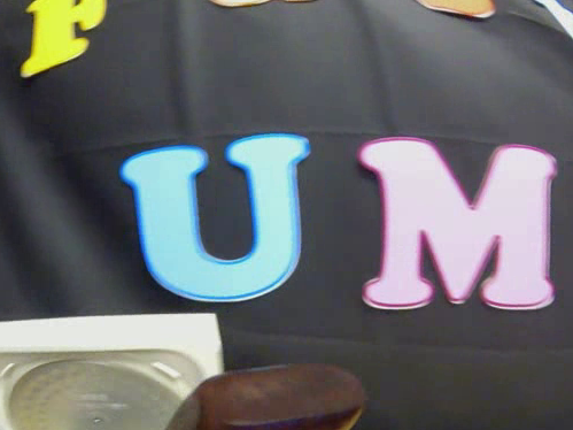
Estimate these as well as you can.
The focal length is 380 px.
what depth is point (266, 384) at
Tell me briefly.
6.4 cm or so.
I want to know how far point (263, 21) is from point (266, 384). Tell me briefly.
About 70.8 cm, straight-line.
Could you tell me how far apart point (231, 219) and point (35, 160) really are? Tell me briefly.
Around 48.5 cm.
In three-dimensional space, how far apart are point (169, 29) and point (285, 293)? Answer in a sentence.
I get 61.5 cm.
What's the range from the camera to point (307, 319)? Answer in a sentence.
I'd estimate 59.0 cm.
